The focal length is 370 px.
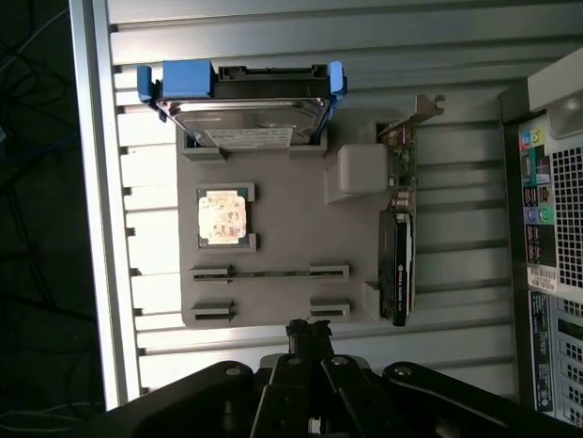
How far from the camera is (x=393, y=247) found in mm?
288

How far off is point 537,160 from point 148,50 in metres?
0.38

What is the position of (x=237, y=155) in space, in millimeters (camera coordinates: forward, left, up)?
(357, 53, 61)

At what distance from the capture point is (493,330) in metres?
0.37

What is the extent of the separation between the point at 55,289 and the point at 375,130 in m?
1.20

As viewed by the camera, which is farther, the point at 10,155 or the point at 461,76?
the point at 10,155

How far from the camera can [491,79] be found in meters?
0.37

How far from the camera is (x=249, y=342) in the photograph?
0.37m

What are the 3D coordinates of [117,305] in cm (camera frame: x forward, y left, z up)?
(36.6, 17.4, -8.7)

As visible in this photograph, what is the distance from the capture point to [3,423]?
1.18m

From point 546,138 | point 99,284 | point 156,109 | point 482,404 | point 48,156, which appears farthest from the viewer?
point 48,156

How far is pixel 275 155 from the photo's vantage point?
358mm

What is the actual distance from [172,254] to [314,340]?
0.859ft

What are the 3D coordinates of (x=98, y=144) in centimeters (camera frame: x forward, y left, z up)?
(36.3, 19.2, 7.4)

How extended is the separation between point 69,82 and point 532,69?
125.4 cm

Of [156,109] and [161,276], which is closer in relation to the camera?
[156,109]

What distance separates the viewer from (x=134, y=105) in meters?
0.36

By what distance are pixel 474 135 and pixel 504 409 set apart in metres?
0.34

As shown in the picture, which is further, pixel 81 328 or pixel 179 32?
pixel 81 328

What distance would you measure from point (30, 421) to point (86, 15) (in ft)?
4.46

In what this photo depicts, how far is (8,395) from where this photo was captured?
3.855 feet

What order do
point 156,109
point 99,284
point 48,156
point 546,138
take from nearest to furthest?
point 156,109 → point 546,138 → point 99,284 → point 48,156

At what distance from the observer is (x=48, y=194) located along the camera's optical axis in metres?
1.14
